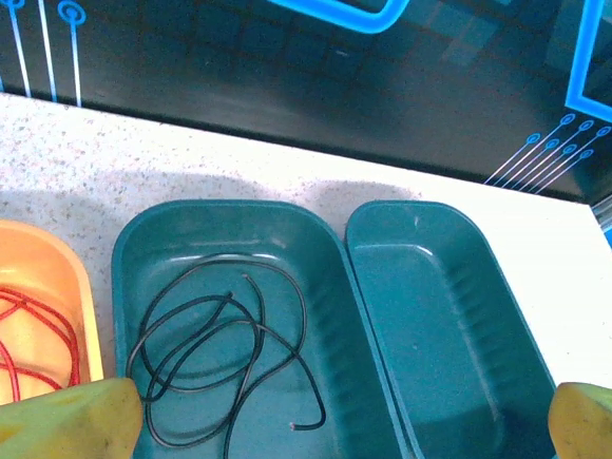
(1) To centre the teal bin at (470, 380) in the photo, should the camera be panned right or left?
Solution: Right.
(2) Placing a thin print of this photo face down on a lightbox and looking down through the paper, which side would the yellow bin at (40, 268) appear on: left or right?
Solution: Right.
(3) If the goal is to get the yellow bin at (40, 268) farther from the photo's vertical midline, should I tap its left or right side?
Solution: Right.
